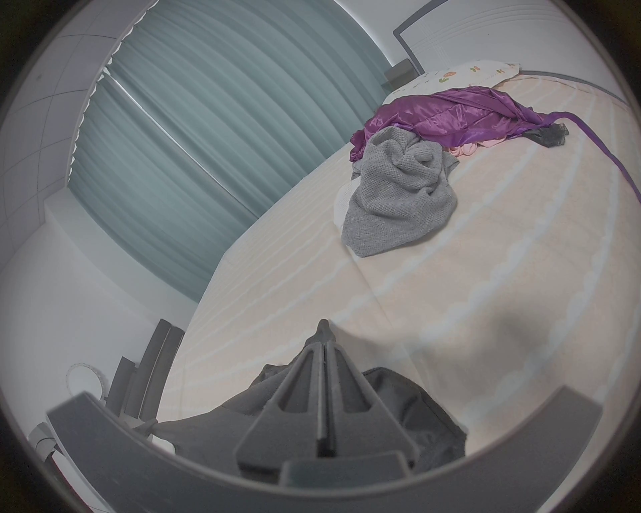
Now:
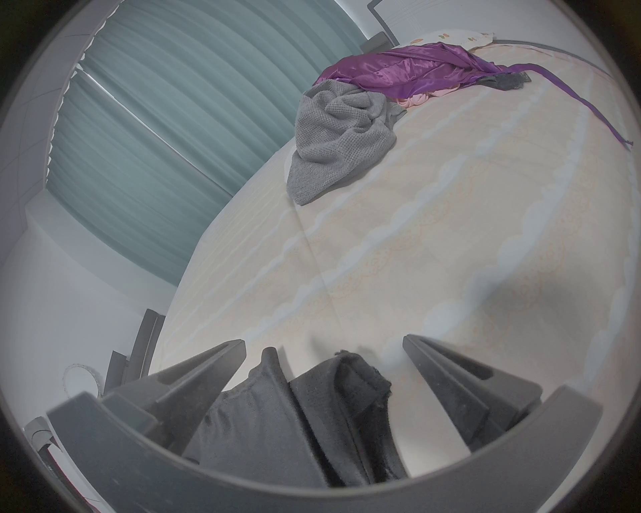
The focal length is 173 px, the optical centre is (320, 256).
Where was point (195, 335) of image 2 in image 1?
[235, 373]
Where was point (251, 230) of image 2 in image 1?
[296, 269]
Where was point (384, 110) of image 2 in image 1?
[442, 162]
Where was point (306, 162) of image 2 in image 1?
[370, 215]
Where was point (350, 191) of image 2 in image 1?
[421, 254]
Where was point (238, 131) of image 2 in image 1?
[265, 153]
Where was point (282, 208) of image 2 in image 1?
[336, 253]
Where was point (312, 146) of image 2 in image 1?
[381, 202]
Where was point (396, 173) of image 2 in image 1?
[466, 244]
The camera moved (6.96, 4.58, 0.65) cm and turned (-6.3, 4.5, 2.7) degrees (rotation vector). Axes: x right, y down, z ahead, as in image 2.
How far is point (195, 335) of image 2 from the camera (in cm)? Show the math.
Same point in image 1: (235, 373)
Lens distortion: too large to triangulate
Estimated depth ≈ 27.3 cm
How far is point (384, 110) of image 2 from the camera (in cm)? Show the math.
Same point in image 1: (442, 162)
Lens distortion: too large to triangulate
Estimated depth ≈ 20.9 cm
